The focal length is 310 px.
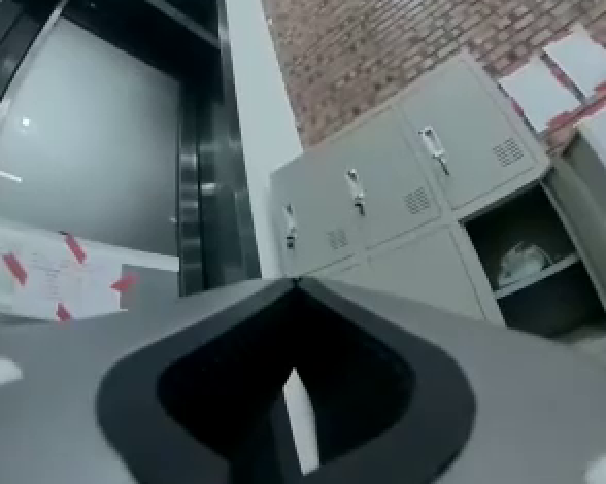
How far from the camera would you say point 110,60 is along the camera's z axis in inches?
41.16

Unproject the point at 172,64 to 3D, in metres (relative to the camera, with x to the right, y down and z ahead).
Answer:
(-0.675, -0.850, 1.305)

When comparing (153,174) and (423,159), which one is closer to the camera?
(423,159)

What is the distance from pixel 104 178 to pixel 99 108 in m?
0.299

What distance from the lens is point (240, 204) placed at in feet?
3.643

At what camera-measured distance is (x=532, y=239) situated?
2.694ft

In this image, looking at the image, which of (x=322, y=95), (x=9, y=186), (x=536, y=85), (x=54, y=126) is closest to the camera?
(x=9, y=186)

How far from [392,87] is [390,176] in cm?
72.5

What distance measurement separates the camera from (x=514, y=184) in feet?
2.373

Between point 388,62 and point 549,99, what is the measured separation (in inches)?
31.95

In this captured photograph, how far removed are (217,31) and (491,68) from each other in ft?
4.682

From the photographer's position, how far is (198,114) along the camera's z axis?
136.2 centimetres

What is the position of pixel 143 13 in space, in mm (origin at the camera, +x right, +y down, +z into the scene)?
(-763, -998, 1061)

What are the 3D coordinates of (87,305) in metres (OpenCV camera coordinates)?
(-0.594, 0.216, 0.815)

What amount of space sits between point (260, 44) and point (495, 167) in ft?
6.001

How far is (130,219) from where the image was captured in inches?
39.01

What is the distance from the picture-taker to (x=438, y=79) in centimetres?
85.1

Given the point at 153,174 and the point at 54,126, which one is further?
the point at 153,174

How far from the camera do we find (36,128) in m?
0.772

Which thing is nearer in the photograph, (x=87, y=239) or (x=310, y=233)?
(x=87, y=239)

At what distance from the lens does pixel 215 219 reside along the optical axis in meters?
1.163

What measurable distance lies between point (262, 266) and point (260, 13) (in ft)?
7.261

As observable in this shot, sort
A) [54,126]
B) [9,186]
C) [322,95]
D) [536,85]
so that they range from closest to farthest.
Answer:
[9,186] < [54,126] < [536,85] < [322,95]
